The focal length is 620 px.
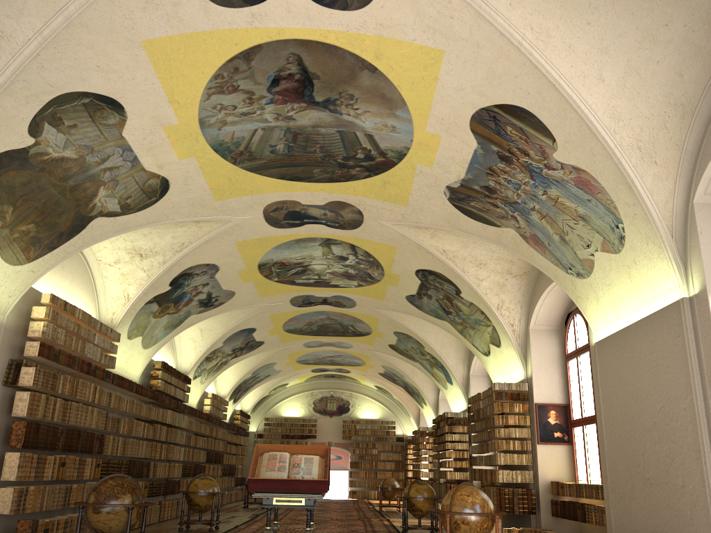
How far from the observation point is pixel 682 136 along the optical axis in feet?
27.6

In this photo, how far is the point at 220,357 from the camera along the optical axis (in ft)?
83.9

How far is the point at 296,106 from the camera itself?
10.5 metres

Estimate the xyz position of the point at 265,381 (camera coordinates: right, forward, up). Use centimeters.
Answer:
(-517, 3539, -590)

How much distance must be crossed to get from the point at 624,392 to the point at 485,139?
4.82 m

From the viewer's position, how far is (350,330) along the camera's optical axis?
87.3 feet

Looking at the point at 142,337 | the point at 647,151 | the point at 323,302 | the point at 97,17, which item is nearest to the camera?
the point at 97,17

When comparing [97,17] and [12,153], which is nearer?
[97,17]

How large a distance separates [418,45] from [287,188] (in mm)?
5575

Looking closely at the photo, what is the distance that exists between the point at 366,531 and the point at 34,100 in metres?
13.3

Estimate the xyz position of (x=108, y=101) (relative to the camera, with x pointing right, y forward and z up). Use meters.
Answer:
(-3.79, 9.46, 2.72)

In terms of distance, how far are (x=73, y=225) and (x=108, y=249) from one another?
3.34 m

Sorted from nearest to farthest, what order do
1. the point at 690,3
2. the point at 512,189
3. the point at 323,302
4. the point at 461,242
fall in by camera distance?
the point at 690,3, the point at 512,189, the point at 461,242, the point at 323,302

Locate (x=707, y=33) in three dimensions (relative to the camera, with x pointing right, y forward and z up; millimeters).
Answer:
(4218, 7369, 2936)

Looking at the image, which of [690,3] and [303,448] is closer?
[690,3]

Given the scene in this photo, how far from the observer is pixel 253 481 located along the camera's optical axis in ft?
31.6

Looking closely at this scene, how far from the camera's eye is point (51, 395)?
13129 millimetres

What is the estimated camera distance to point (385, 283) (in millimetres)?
19243

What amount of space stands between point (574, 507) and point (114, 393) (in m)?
12.1

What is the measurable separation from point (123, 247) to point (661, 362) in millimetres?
11968

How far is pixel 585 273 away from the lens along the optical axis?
11.1 meters

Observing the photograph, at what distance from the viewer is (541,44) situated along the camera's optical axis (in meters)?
7.88

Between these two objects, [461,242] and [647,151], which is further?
[461,242]
